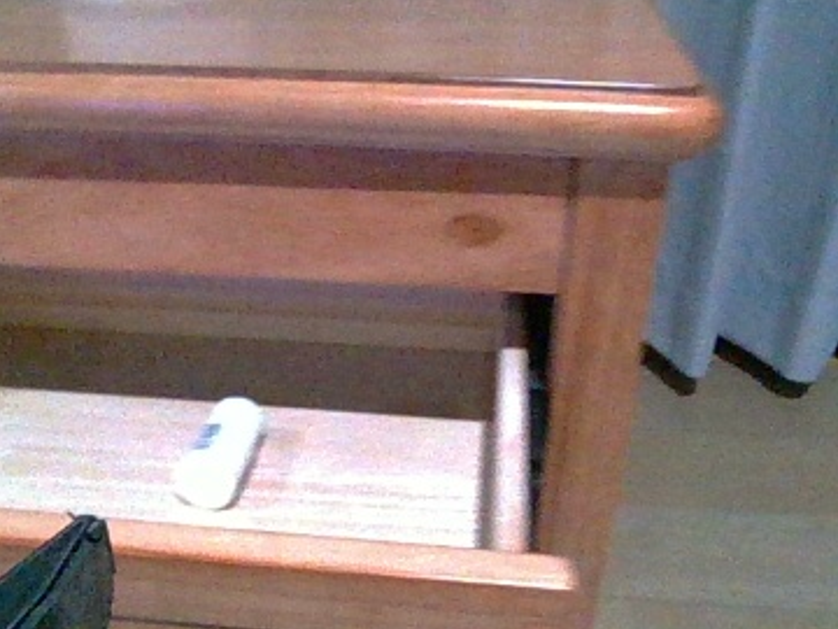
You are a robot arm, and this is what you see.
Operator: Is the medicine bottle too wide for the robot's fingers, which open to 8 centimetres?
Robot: no
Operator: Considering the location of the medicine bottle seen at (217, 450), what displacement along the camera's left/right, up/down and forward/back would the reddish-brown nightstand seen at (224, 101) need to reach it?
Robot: left: 2.4 centimetres; down: 14.7 centimetres; forward: 10.3 centimetres
